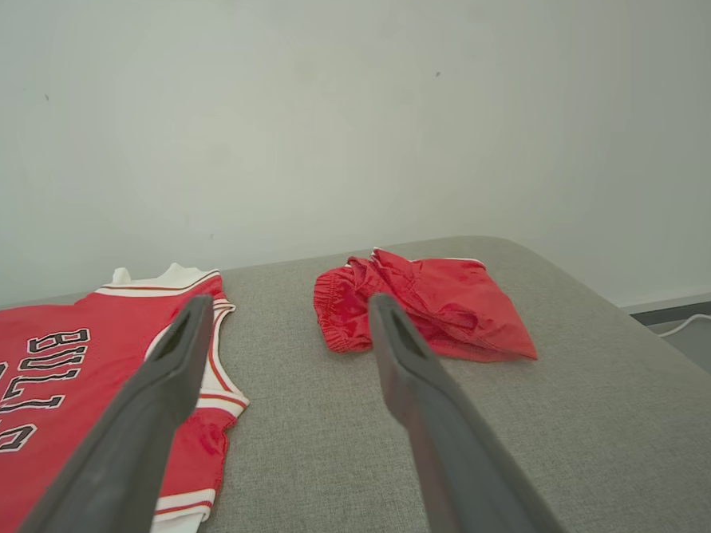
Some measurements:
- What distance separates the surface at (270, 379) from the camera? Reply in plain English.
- Close to 29.8cm.
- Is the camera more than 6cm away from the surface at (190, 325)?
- Yes
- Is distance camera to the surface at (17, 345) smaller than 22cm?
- No
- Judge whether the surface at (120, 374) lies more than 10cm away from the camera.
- Yes
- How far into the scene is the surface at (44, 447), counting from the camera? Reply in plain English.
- Around 23.5cm.
